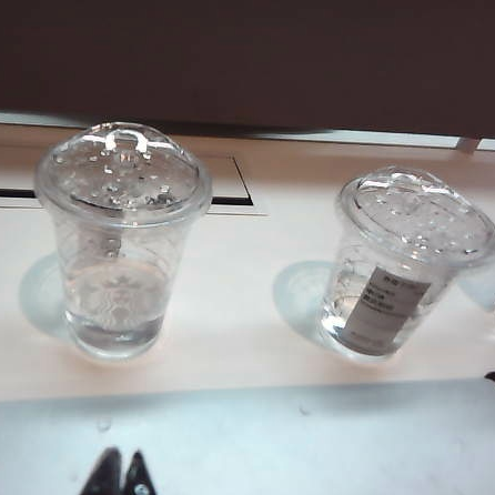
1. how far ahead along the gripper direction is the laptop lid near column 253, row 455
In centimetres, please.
12.2 cm
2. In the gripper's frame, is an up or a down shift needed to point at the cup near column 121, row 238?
Down
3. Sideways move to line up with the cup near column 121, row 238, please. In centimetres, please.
Left 1.9 cm
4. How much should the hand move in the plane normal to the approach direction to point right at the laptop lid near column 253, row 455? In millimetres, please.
Right 51 mm; down 138 mm
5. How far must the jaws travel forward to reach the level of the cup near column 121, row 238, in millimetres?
165 mm
